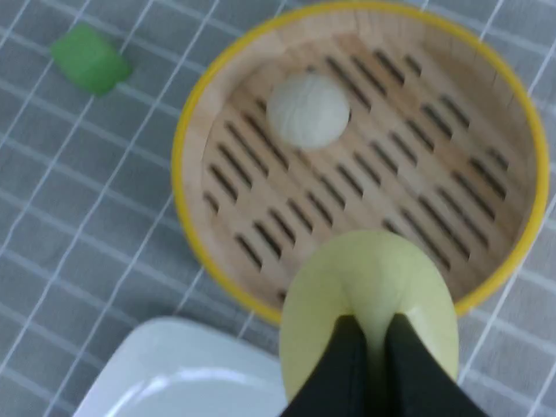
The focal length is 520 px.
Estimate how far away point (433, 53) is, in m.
0.337
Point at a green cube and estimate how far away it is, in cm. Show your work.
Position in the image: (92, 65)
Opposite edges: (69, 79), (109, 43)
Span in the image = √((109 − 69)² + (79 − 43)²) = 54 px
Actual span ≈ 3.8 cm
Depth = focal length × actual span / span in the image = 520 × 3.8 / 54 = 36.6 cm
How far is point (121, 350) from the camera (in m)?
0.352
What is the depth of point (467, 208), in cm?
33.1
